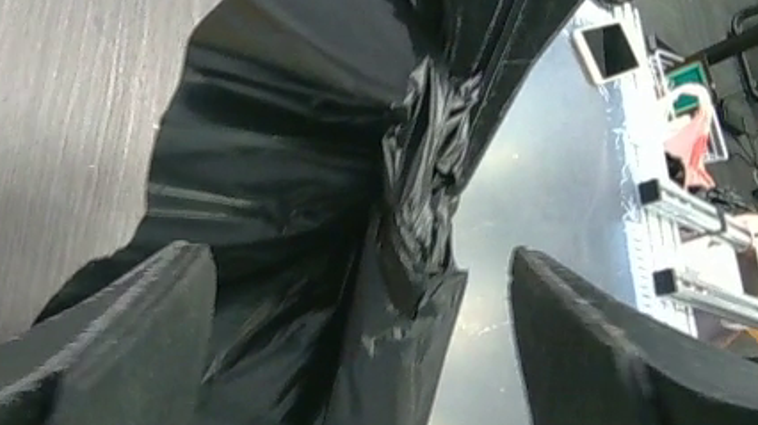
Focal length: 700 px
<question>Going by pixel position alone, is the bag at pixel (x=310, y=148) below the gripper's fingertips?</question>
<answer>no</answer>
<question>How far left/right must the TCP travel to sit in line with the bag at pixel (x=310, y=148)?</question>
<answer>left: 1.0 cm</answer>
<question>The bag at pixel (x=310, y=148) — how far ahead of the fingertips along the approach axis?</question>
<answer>2.0 cm</answer>
